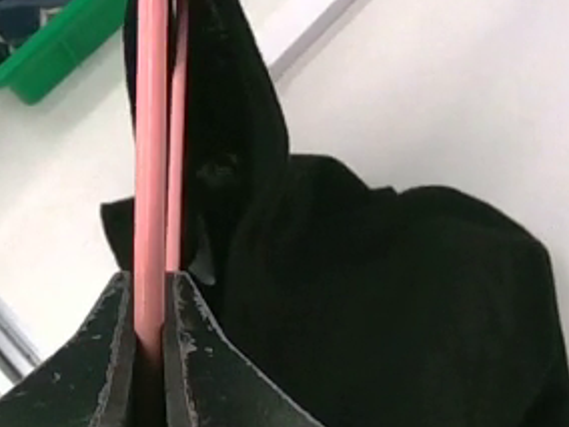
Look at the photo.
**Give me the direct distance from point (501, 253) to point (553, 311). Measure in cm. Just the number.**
4

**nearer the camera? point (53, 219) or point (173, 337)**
point (173, 337)

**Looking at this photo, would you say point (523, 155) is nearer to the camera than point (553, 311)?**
No.

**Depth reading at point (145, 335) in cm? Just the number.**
11

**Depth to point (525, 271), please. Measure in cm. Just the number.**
44

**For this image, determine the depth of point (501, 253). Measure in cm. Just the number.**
45

